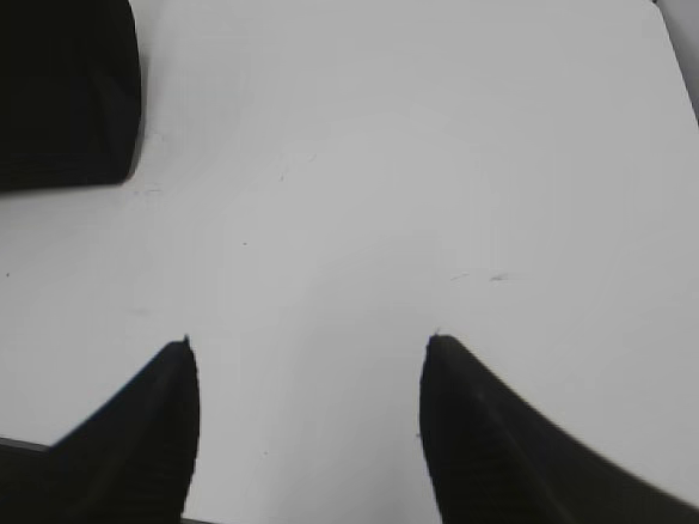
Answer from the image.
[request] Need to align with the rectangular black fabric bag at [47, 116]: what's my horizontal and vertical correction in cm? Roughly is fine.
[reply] 16 centimetres to the left and 1 centimetre up
